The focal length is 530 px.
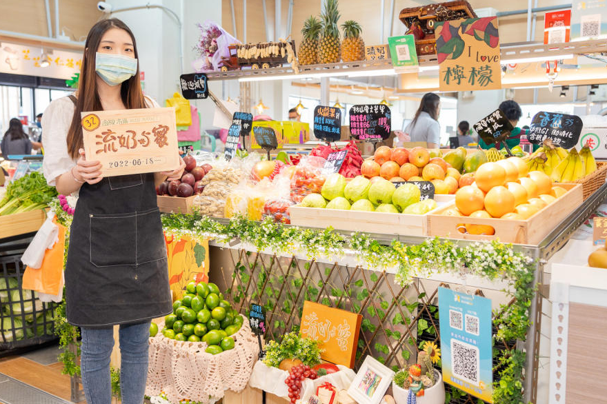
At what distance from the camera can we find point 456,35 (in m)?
2.64

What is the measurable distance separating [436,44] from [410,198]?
99 cm

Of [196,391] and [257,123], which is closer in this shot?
[196,391]

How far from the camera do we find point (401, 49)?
2982mm

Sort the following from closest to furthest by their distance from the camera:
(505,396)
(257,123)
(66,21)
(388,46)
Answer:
(505,396) → (388,46) → (257,123) → (66,21)

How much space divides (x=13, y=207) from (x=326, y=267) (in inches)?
106

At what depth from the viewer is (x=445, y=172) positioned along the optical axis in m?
2.71

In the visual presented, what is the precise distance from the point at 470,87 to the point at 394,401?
1530 mm

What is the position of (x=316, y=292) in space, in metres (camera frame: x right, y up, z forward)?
(0.06, -0.44, 2.56)

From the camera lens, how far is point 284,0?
38.8 ft

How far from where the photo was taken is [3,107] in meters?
10.9

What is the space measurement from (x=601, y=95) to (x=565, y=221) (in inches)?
382

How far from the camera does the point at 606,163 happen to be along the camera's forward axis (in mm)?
3395

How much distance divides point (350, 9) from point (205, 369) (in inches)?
384

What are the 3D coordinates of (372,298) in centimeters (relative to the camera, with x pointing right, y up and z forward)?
(31, -43, 237)

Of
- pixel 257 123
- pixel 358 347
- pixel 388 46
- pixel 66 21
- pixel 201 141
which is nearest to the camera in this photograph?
pixel 358 347

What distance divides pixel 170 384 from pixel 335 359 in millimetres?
824

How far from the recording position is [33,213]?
3.97 meters

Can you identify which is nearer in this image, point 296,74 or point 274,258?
point 274,258

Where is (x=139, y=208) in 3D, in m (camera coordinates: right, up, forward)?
(-0.65, -0.03, 2.10)

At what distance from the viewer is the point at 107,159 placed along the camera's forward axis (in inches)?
77.2

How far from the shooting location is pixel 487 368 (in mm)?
1837
